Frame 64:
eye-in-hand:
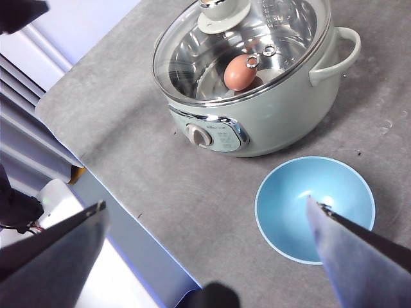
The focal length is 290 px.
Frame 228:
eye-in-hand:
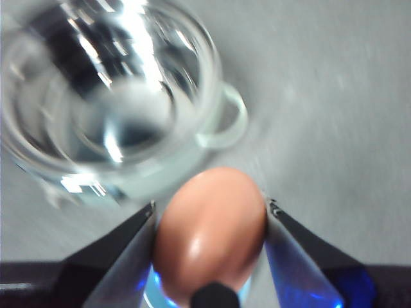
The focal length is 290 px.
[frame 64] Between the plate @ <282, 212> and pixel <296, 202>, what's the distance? 2.1 cm
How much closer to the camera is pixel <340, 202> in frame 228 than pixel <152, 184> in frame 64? 7.4 cm
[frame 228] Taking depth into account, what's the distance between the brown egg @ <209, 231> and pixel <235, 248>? 1.1 cm
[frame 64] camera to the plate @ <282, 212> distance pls 35.3 cm
